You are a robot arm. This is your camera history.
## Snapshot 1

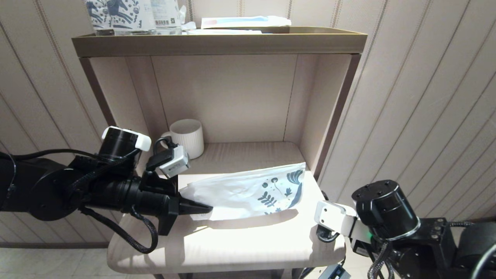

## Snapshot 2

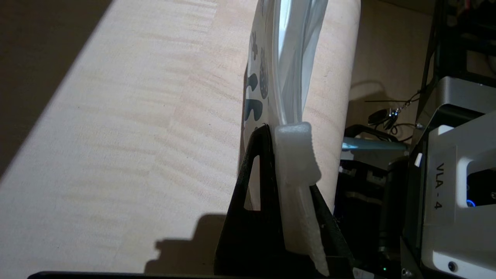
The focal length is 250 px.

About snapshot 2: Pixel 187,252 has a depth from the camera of 15.0 centimetres.
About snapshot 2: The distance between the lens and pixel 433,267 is 28.2 centimetres.
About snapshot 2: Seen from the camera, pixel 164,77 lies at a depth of 18.1 centimetres.
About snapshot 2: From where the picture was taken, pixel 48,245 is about 13.9 centimetres away.
